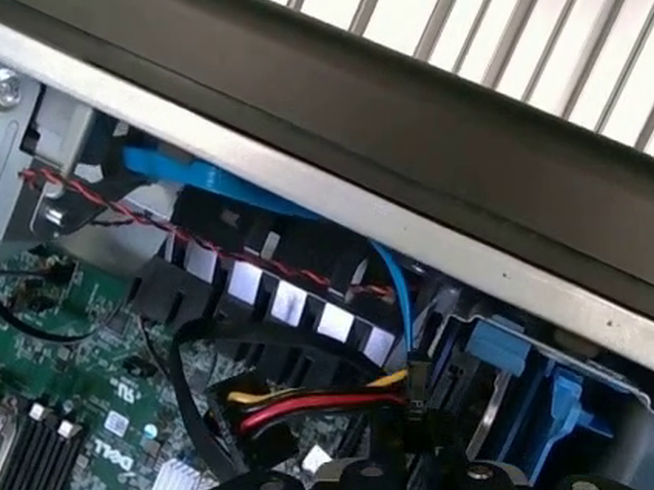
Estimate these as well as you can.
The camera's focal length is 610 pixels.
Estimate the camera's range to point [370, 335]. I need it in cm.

23.3 cm

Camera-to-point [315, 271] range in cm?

23.0 cm

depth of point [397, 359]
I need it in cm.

23.4 cm

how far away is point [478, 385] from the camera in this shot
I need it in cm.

17.2 cm

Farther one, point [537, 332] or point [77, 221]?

point [77, 221]

